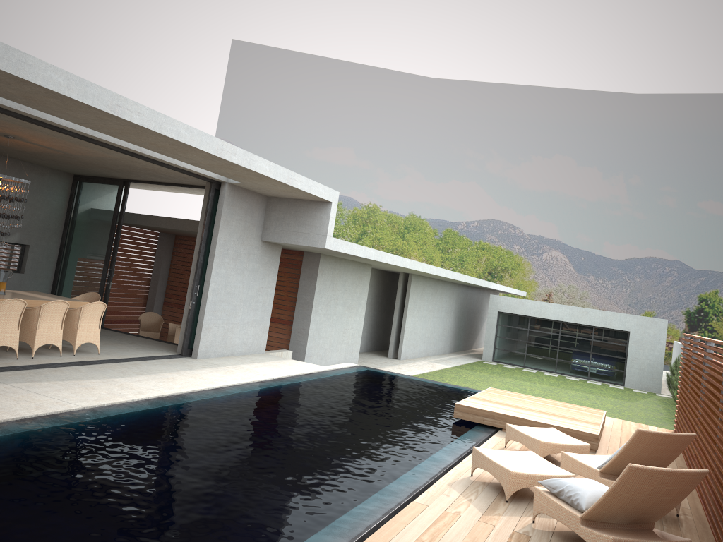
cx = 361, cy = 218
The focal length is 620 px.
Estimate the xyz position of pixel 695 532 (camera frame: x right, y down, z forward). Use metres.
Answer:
(3.05, 2.86, 5.69)

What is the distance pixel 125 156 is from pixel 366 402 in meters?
5.55

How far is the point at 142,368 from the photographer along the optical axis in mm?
9603

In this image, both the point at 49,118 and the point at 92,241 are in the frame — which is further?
the point at 92,241

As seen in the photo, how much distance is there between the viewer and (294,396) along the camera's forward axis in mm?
9269

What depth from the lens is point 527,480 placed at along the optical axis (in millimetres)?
5786

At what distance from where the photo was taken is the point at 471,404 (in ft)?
30.5

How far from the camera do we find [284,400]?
348 inches

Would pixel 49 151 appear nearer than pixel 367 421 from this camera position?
No

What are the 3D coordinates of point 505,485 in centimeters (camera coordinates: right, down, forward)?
(133, 248, 579)

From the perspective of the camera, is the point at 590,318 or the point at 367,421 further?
the point at 590,318

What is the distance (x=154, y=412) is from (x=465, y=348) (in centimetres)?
2404

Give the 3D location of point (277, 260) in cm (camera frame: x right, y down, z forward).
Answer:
(-182, 89, 1347)

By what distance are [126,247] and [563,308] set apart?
17.0 m

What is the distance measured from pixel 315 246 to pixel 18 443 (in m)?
7.32

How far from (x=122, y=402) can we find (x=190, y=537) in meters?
3.72

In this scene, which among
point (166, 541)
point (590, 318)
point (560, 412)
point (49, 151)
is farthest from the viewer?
point (590, 318)

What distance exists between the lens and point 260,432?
6.93 metres

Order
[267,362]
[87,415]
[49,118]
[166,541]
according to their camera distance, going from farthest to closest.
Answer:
[267,362] → [49,118] → [87,415] → [166,541]

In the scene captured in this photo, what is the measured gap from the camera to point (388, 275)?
77.7 feet

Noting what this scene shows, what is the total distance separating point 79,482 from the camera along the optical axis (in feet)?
15.5

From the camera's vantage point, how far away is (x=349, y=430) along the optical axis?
763 cm

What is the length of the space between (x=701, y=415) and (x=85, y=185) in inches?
498
